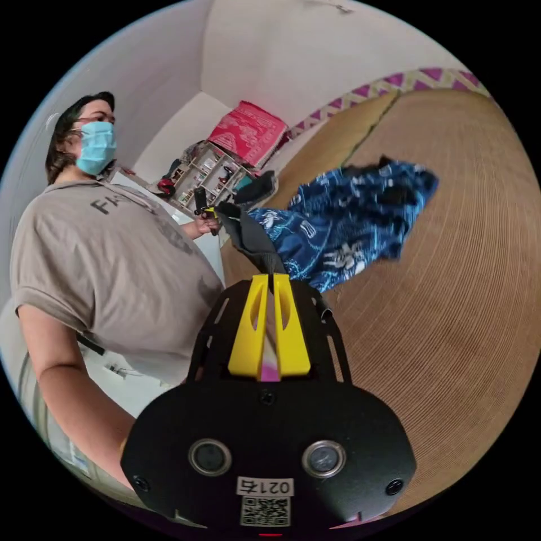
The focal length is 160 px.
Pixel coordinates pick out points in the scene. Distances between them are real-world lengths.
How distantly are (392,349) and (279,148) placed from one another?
273.3cm

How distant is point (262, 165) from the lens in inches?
80.93

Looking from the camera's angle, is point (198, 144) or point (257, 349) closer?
point (257, 349)

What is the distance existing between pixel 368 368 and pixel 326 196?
0.507m

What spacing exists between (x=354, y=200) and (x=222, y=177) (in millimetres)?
2556

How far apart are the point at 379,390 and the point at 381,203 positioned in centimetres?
37.8

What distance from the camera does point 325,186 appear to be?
52.0 cm

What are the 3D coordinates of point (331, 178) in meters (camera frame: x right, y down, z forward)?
(0.227, -0.377, 0.526)

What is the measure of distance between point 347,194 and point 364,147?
1.138ft

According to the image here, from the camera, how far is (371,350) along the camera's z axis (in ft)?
0.714

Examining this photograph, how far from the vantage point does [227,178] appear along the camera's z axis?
2261mm

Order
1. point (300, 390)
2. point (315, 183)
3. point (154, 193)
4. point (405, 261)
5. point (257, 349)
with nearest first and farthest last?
point (300, 390) < point (257, 349) < point (405, 261) < point (315, 183) < point (154, 193)

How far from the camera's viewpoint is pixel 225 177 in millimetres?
2250

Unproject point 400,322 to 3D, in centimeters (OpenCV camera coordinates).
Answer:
(20.6, 7.5, 20.1)

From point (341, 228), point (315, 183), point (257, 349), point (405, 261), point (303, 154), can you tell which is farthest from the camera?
point (303, 154)

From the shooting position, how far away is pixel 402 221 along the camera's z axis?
0.240 m

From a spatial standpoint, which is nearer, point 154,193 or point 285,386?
point 285,386

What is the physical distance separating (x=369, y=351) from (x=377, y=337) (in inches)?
1.03

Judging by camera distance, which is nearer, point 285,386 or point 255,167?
point 285,386

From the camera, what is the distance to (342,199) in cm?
41.9

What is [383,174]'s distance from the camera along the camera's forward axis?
340 millimetres

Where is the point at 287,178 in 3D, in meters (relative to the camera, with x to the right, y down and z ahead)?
(0.101, -0.680, 0.989)

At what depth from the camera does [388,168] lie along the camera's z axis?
0.328 meters
